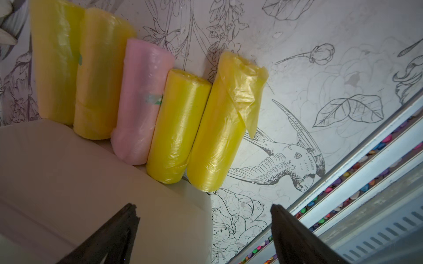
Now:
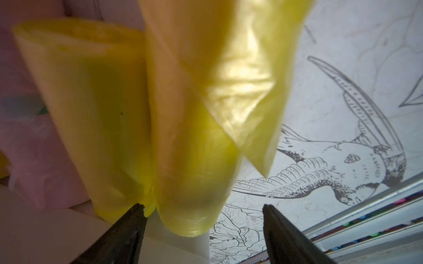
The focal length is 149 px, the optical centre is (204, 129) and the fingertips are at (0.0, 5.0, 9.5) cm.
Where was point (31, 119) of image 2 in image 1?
[153, 105]
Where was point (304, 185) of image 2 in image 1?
[275, 174]
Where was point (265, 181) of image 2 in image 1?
[251, 170]
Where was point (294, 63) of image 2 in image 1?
[261, 96]
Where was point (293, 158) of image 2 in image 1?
[267, 153]
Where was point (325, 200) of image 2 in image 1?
[288, 187]
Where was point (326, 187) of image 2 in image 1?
[287, 176]
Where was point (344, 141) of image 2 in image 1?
[292, 144]
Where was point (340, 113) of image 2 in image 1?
[288, 127]
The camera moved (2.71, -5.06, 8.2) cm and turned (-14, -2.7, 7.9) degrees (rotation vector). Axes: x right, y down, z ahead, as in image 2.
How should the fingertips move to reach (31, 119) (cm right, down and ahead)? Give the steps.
Same point in image 1: (153, 105)
Lens distortion: small
With the camera's turn undone = (153, 105) rotated by (14, 2.7, -7.9) degrees = (152, 74)
Disparity in x = 152 − 31 = 121 px
Pixels from centre = 152 − 204 = -52 px
Depth = (focal length × move right − pixels from centre × move ahead) ÷ disparity = (149 × 2.71 − (-52) × 8.2) ÷ 121 = (403.79 − (-426.4)) ÷ 121 = 830.19 ÷ 121 = 6.9 cm
Right of the camera = (x − centre x) × depth ÷ focal length = (31 − 204) × 6.9 ÷ 149 = -8.0 cm
Down from the camera = (y − centre y) × depth ÷ focal length = (119 − 129) × 6.9 ÷ 149 = -0.5 cm
Offset = (right, down, depth) − fingertips = (-8.0, -0.5, 6.9) − (0.0, 5.0, 9.5) = (-8.0, -5.5, -2.6) cm
Between the fingers? no
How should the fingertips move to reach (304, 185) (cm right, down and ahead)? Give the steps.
Same point in image 1: (275, 174)
Lens distortion: small
With the camera's turn undone = (275, 174) rotated by (14, 2.7, -7.9) degrees = (284, 127)
Disparity in y = 127 − 185 = -58 px
Pixels from centre = 127 − 129 = -2 px
Depth = (focal length × move down − pixels from centre × move ahead) ÷ disparity = (149 × (-5.06) − (-2) × 8.2) ÷ (-58) = (-753.94 − (-16.4)) ÷ (-58) = -737.54 ÷ (-58) = 12.7 cm
Right of the camera ≈ 8.6 cm
Down from the camera ≈ 4.5 cm
Offset = (right, down, depth) − fingertips = (8.6, 4.5, 12.7) − (0.0, 5.0, 9.5) = (8.6, -0.5, 3.2) cm
Between the fingers? no
